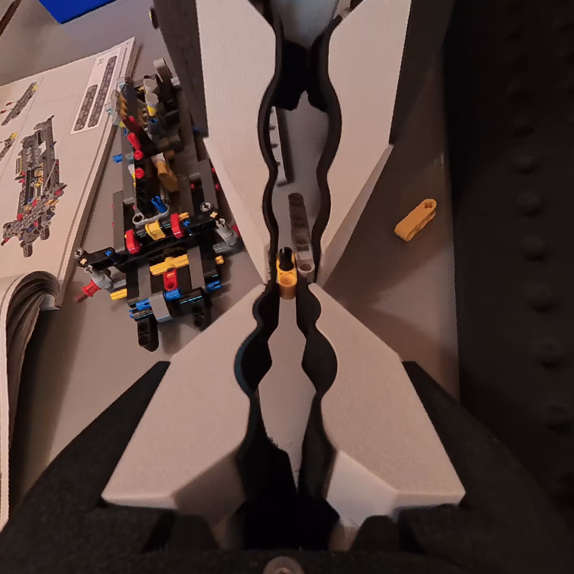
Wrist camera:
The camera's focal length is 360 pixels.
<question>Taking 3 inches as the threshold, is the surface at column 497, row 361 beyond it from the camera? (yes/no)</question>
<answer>yes</answer>
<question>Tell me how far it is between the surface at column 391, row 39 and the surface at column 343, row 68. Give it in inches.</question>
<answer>~0.7 inches</answer>
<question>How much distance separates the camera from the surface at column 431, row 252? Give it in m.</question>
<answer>It's 0.181 meters away.</answer>
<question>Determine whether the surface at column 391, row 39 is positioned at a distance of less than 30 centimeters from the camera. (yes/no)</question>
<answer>yes</answer>
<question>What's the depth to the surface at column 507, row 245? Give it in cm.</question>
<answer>I'd say 15.0 centimeters.</answer>
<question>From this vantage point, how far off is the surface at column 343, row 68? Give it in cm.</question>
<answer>13.0 centimeters.</answer>
